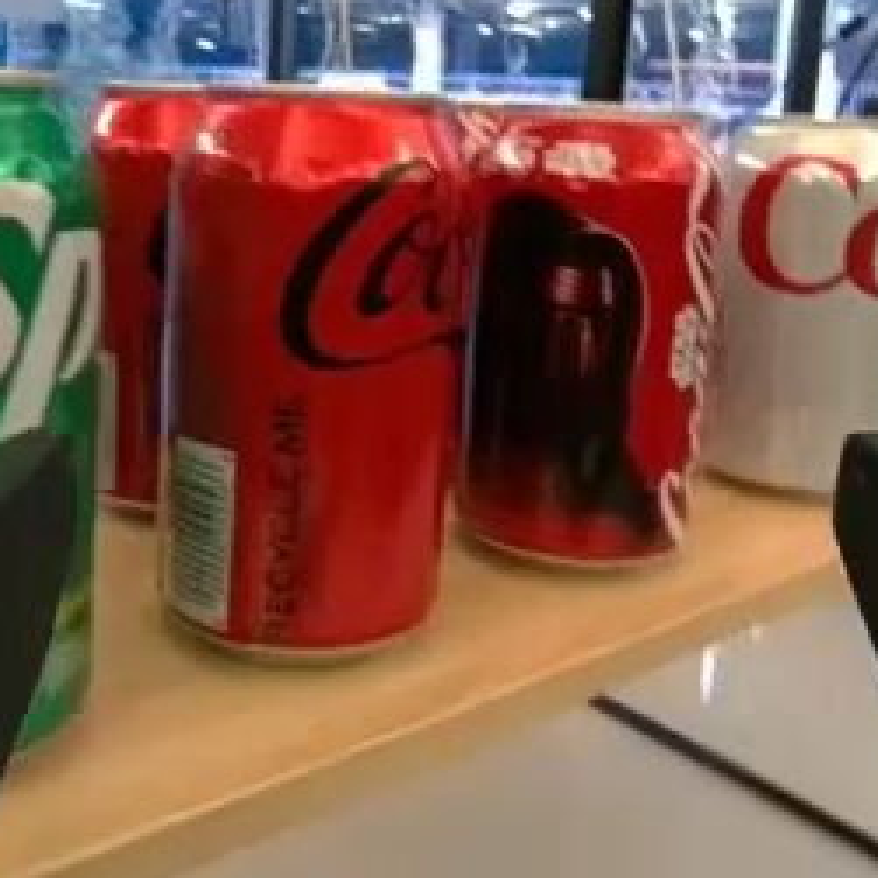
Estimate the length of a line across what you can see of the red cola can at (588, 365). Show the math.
True size ≈ 11.7 cm
Opposite edges: (585, 565), (593, 107)
Size in the image = √((593 − 585)² + (565 − 107)²) = 458 px
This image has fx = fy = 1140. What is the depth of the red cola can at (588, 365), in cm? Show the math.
Distance from the camera = focal length × true size / size in the image = 1140 × 11.7 / 458 = 29.1 cm
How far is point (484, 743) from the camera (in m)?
0.238
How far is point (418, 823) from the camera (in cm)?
42.9
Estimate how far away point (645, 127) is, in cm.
28.2
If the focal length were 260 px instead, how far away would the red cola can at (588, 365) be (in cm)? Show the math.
Distance from the camera = focal length × true size / size in the image = 260 × 11.7 / 458 = 6.6 cm
